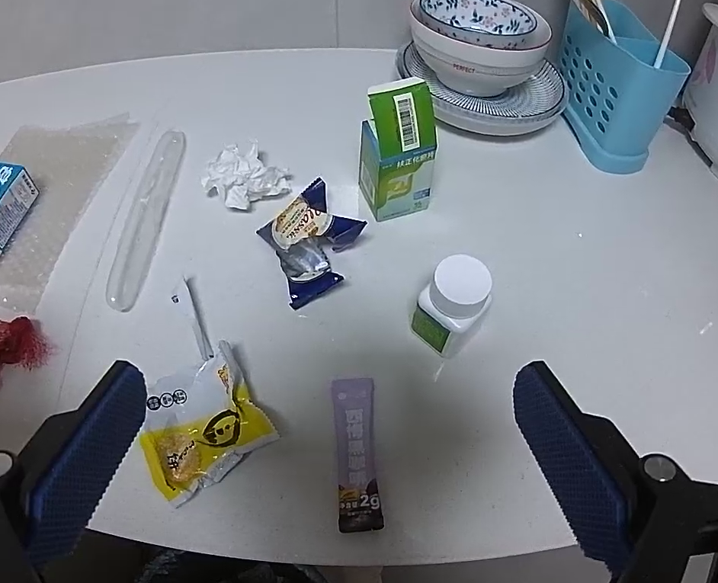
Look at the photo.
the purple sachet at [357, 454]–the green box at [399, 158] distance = 21.1cm.
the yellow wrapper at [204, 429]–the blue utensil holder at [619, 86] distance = 46.1cm.
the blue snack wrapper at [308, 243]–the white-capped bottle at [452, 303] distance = 11.6cm.
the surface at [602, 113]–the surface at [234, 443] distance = 44.7cm.
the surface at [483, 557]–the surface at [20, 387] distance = 36.2cm.
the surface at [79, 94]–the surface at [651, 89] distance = 66.8cm.
